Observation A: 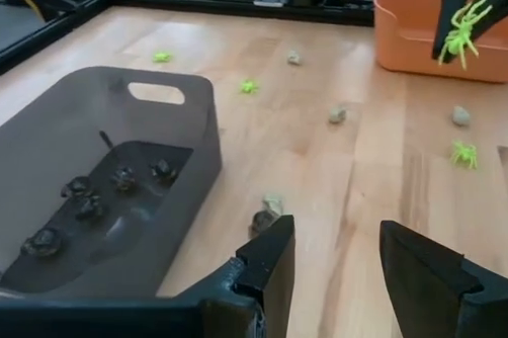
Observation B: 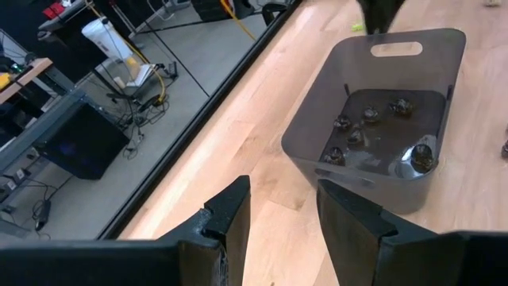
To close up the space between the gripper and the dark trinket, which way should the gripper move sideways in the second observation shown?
Right.
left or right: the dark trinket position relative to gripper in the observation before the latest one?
Left.
